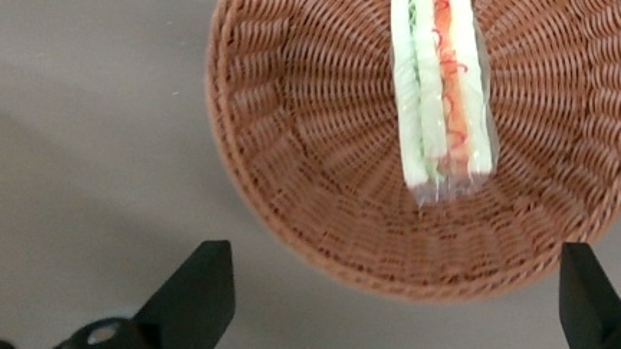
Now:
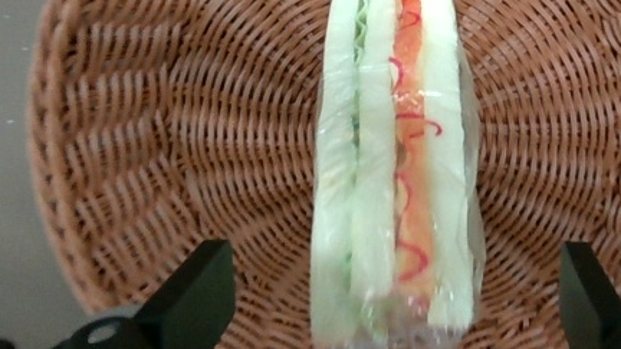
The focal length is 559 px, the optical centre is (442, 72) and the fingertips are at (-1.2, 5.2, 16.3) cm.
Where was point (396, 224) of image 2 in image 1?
[446, 121]
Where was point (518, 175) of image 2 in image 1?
[519, 104]
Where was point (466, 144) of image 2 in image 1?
[482, 76]
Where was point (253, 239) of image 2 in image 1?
[344, 160]
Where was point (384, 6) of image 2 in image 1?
out of view
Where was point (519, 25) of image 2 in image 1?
[513, 3]
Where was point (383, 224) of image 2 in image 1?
[439, 120]
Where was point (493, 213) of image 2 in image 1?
[505, 130]
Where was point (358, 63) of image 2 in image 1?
[413, 34]
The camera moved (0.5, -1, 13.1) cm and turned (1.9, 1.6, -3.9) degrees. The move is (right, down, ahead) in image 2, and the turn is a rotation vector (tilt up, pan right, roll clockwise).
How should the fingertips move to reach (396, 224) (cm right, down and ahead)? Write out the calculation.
Same point in image 1: (446, 121)
Lens distortion: small
Without the rotation = (446, 121) rotated by (-1.9, -1.6, 3.9) degrees = (426, 139)
Parallax in y = 139 - 224 = -85 px
Pixels from centre = 139 - 72 = 67 px
Depth = (focal length × move down - pixels from centre × move ahead) / parallax = (559 × (-1) - 67 × 13.1) / (-85) = (-559 - 877.7) / (-85) = -1436.7 / (-85) = 16.9 cm
Right of the camera = (x - centre x) × depth / focal length = (396 - 442) × 16.9 / 559 = -1.4 cm
Down from the camera = (y - centre y) × depth / focal length = (224 - 72) × 16.9 / 559 = 4.6 cm
From the fingertips = (right, down, depth) - fingertips = (-1.4, 4.6, 16.9) - (-1.2, 5.2, 16.3) = (-0.2, -0.6, 0.6) cm
Between the fingers? maybe
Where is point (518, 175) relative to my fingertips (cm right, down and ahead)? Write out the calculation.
Same point in image 1: (519, 104)
Lens distortion: small
Without the rotation = (519, 104) rotated by (-1.9, -1.6, 3.9) degrees = (500, 127)
Parallax in y = 127 - 175 = -48 px
Pixels from centre = 127 - 72 = 55 px
Depth = (focal length × move down - pixels from centre × move ahead) / parallax = (559 × (-1) - 55 × 13.1) / (-48) = (-559 - 720.5) / (-48) = -1279.5 / (-48) = 26.7 cm
Right of the camera = (x - centre x) × depth / focal length = (518 - 442) × 26.7 / 559 = 3.6 cm
Down from the camera = (y - centre y) × depth / focal length = (175 - 72) × 26.7 / 559 = 4.9 cm
From the fingertips = (right, down, depth) - fingertips = (3.6, 4.9, 26.7) - (-1.2, 5.2, 16.3) = (4.8, -0.3, 10.4) cm
Between the fingers? no
